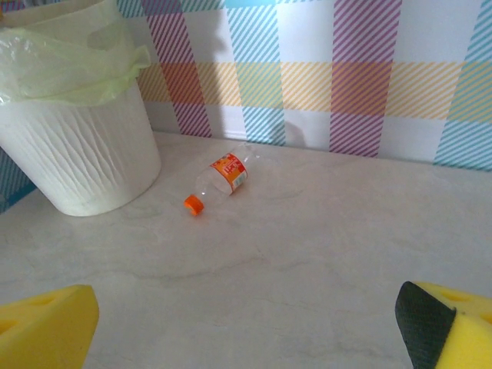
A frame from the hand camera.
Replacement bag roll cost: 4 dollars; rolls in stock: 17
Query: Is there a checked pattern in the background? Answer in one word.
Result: Yes
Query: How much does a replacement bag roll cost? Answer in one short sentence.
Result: A replacement bag roll costs 4 dollars.
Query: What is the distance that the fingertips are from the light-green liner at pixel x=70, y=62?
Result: 40.7 cm
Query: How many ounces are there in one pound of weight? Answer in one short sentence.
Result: There are 16 ounces in one pound.
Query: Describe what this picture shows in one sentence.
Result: A clear plastic bottle with an orange cap lies on a pale surface near a white bin with a light-green liner, with a colourful checked backdrop behind and yellow gripper fingers at the lower corners.
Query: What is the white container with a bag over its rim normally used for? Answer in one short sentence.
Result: It is normally used for holding rubbish.
